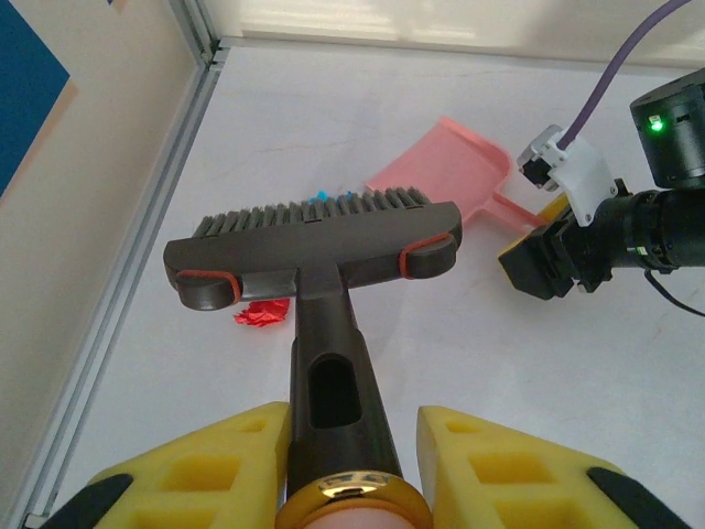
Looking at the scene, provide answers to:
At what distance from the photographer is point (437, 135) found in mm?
542

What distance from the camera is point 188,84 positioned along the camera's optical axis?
63.1 cm

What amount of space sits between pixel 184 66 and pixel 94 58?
0.613ft

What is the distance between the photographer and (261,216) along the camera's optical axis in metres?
0.21

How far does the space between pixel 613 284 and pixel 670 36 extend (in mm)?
360

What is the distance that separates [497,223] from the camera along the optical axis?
1.606 feet

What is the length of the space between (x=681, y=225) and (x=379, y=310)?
26.6 centimetres

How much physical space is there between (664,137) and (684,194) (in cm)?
4.7

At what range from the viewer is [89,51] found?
1.488ft

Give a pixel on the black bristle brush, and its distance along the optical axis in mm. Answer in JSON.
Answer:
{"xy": [314, 237], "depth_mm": 187}

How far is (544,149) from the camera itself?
1.104 ft

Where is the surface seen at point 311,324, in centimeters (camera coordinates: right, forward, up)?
(-1.2, 12.5, -1.7)

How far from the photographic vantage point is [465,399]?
16.29 inches

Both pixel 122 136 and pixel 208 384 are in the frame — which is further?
pixel 122 136

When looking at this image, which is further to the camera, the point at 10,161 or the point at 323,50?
the point at 323,50

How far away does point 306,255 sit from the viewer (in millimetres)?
178

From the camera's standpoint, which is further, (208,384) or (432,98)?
(432,98)

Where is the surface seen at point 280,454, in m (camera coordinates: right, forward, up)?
(-0.013, 0.080, -0.035)
